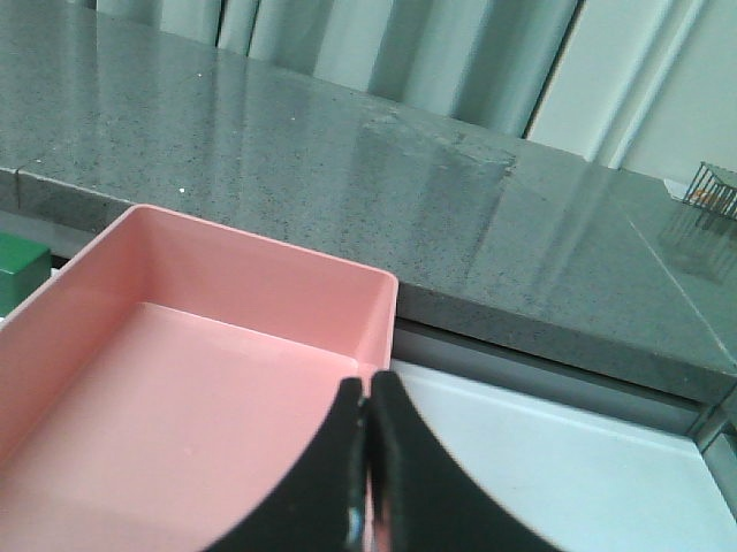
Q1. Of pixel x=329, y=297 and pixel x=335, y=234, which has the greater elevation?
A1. Pixel x=335, y=234 is higher.

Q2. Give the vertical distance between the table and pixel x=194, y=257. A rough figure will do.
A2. Its height is 3 inches.

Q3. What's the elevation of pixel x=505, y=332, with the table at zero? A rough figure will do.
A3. It's 3 inches up.

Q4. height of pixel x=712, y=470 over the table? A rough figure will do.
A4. Its height is 0 inches.

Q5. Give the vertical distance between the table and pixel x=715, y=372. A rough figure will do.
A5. It's 4 inches up.

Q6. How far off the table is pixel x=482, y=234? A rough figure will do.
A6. It's 4 inches up.

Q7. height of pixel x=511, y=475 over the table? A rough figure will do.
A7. It's 0 inches up.

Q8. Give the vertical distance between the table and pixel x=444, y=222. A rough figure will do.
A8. Its height is 4 inches.

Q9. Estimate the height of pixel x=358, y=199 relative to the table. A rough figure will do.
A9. It's 4 inches up.

